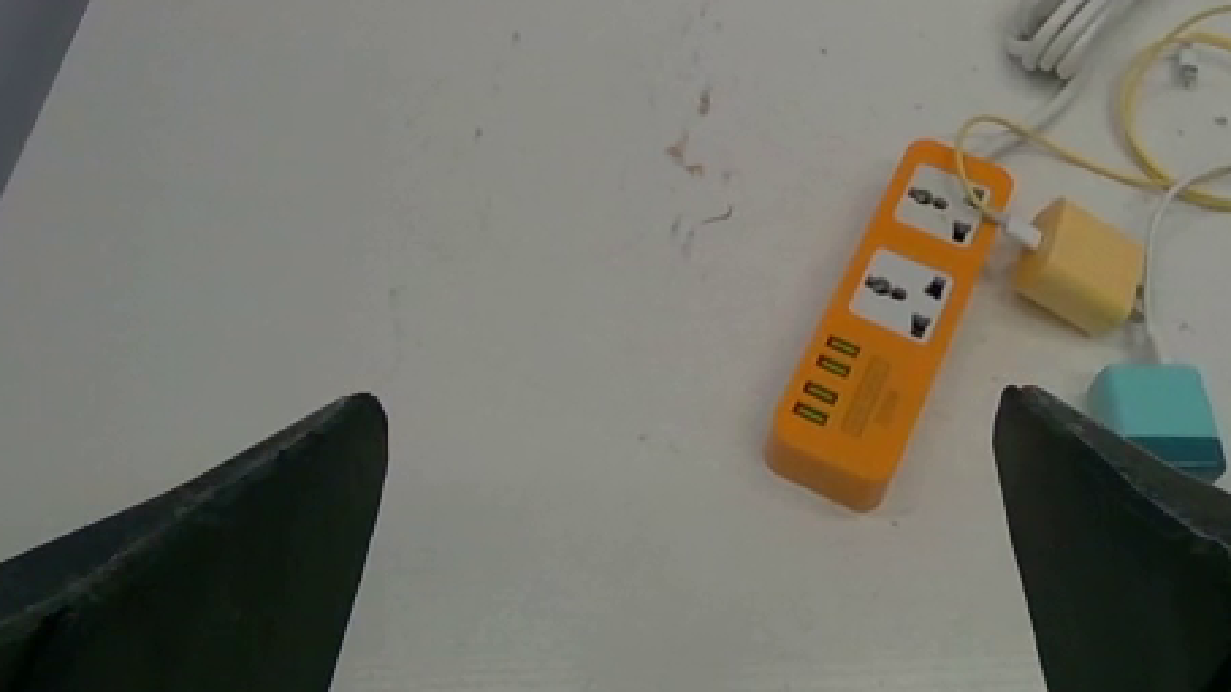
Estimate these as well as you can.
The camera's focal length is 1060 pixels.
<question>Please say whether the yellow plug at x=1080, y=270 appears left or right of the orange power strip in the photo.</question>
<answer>right</answer>
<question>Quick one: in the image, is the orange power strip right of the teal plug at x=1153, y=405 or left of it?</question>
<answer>left</answer>
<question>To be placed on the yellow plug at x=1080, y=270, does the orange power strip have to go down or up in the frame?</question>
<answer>up</answer>
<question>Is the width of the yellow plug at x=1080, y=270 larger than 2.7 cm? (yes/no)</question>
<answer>Yes</answer>
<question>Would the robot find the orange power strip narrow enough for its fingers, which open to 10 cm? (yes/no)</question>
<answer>Yes</answer>
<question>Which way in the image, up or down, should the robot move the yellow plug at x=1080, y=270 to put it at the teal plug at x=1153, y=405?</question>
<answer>down</answer>
